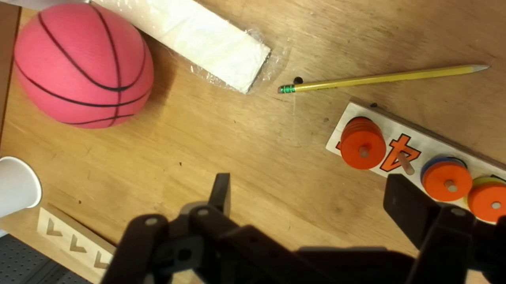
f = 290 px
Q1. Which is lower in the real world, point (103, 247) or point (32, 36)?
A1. The one that's lower is point (103, 247).

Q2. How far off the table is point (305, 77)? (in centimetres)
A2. Measured up from the table, point (305, 77) is at 0.0 cm.

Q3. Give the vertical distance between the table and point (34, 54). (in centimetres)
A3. Point (34, 54) is 11.5 cm above the table.

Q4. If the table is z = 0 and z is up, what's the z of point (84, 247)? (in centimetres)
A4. Measured up from the table, point (84, 247) is at 1.8 cm.

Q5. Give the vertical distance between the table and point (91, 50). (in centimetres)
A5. Measured up from the table, point (91, 50) is at 9.5 cm.

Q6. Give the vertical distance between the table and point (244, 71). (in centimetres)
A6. Point (244, 71) is 2.2 cm above the table.

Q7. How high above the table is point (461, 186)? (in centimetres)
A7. Measured up from the table, point (461, 186) is at 3.4 cm.

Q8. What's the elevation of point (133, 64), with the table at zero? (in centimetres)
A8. Point (133, 64) is 6.6 cm above the table.

